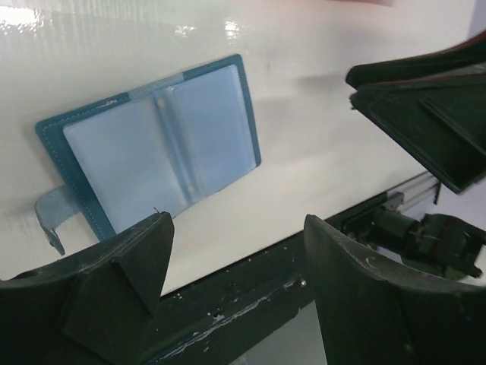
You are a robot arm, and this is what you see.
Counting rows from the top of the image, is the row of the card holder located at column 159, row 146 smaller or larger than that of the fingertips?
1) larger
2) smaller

2

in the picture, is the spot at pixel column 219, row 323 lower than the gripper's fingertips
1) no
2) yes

2

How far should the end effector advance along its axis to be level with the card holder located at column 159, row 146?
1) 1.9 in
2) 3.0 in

2

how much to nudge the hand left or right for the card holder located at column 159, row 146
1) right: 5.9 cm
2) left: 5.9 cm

2

